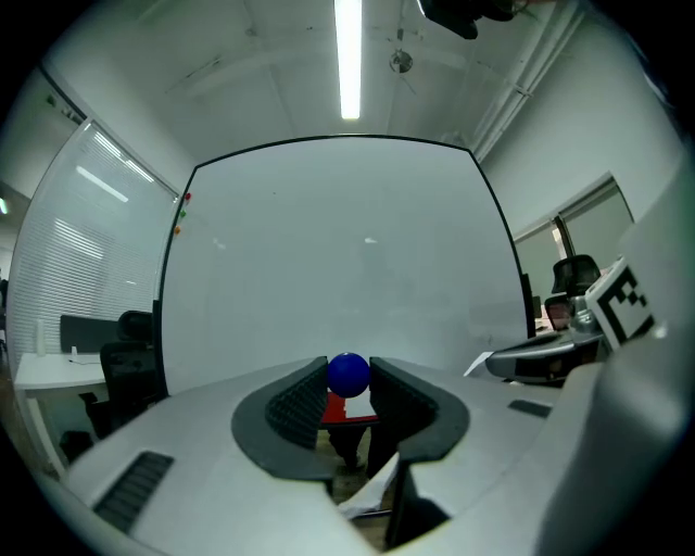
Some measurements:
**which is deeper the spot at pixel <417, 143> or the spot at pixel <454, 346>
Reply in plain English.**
The spot at pixel <417, 143>, it's more distant.

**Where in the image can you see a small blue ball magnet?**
<349, 374>

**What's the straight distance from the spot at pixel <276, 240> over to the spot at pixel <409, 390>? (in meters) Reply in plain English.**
approx 0.421 meters

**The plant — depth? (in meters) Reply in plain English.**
I don't see a plant.

